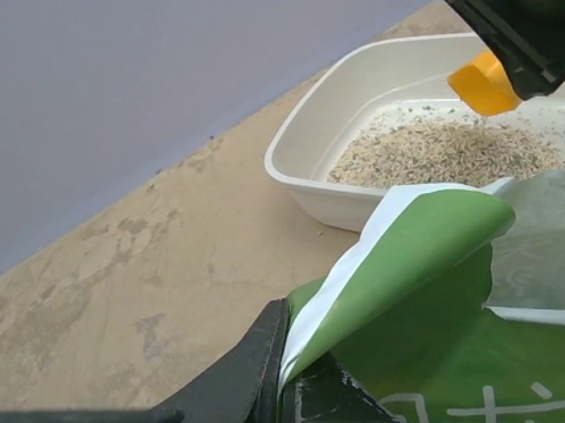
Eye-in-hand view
The camera sees point (50, 25) at a depth of 63.0 cm.
Seen from the camera, point (465, 366) lies at a depth of 15.0 cm.
Of point (475, 82) and point (551, 345), nearest the camera position is point (551, 345).
